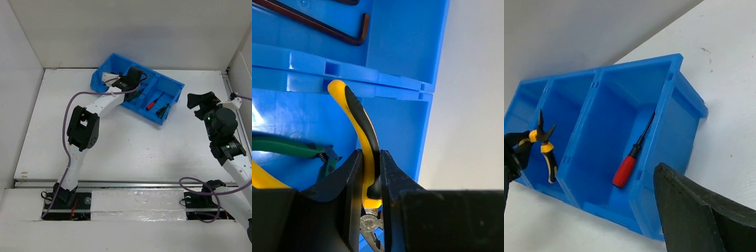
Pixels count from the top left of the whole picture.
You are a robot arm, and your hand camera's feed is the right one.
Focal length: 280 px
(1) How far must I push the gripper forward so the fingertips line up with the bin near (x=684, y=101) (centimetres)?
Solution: 19.8 cm
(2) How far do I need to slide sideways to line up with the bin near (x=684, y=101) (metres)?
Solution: 0.135 m right
